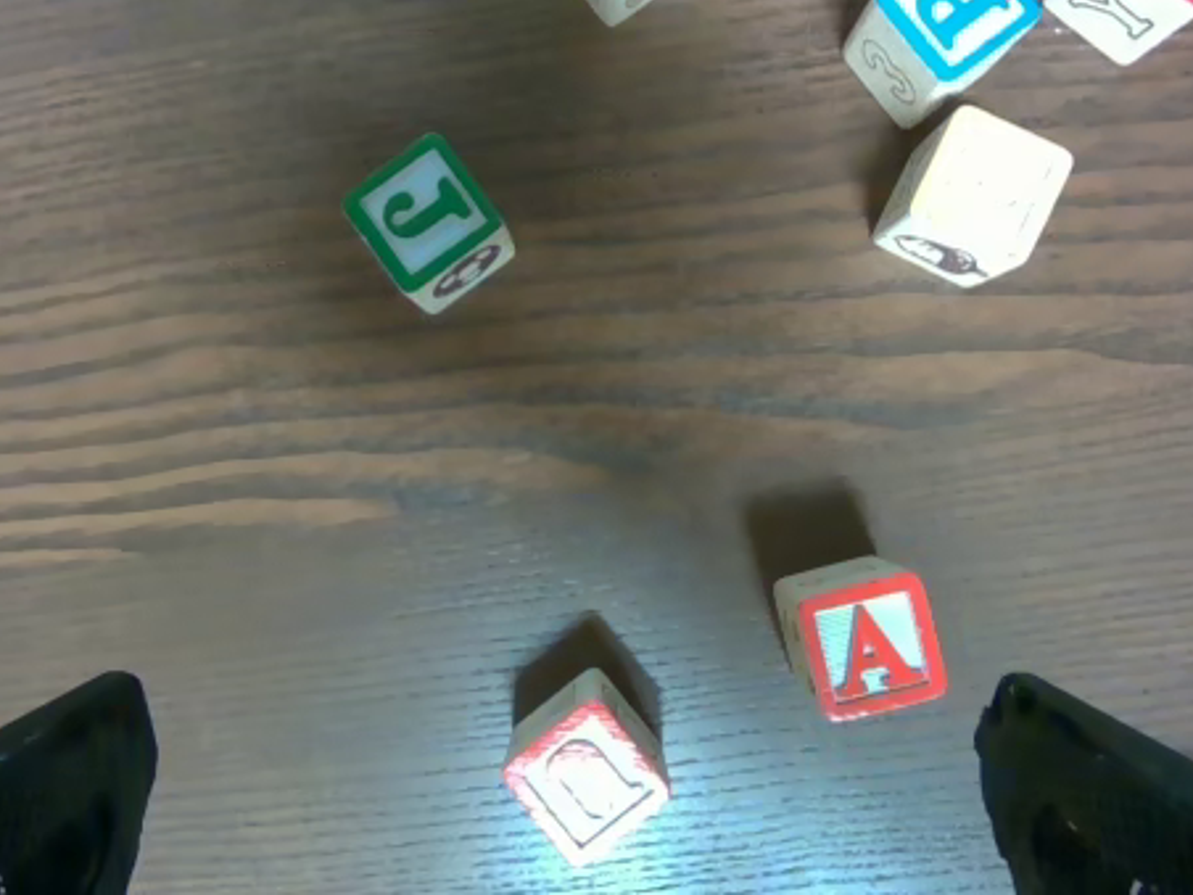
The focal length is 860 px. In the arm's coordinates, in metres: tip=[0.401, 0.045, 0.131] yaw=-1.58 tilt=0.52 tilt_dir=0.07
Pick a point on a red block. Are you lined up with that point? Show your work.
Red block: at (584, 764)
Where the gripper would land: (573, 580)
Error right in the image ≈ 0.004 m
Error up in the image ≈ -0.039 m
Image right, in the arm's axes = (cos(yaw), sin(yaw)) = (cos(-1.58), sin(-1.58)) = (-0.009, -1.000)
Image up, in the arm's axes = (-sin(yaw), cos(yaw)) = (1.000, -0.009)
Move = error right × image right + error up × image up = 0.004 × (-0.009, -1.000) + (-0.039) × (1.000, -0.009) = (-0.039, -0.004) m
Goal = tip + move = (0.401, 0.045) + (-0.039, -0.004) = (0.362, 0.041) m
Length of the move = √((-0.039)² + (-0.004)²) = 0.039 m
Lined up (within 0.02 m)? 0.039 ≥ 0.02, so no
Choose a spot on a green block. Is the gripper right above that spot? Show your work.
Green block: at (426, 217)
Where the gripper would land: (573, 580)
Error right in the image ≈ -0.035 m
Error up in the image ≈ 0.089 m
Image right, in the arm's axes = (cos(yaw), sin(yaw)) = (cos(-1.58), sin(-1.58)) = (-0.009, -1.000)
Image up, in the arm's axes = (-sin(yaw), cos(yaw)) = (1.000, -0.009)
Move = error right × image right + error up × image up = -0.035 × (-0.009, -1.000) + 0.089 × (1.000, -0.009) = (0.089, 0.034) m
Goal = tip + move = (0.401, 0.045) + (0.089, 0.034) = (0.490, 0.079) m
Length of the move = √(0.089² + 0.034²) = 0.095 m
Lined up (within 0.02 m)? 0.095 ≥ 0.02, so no
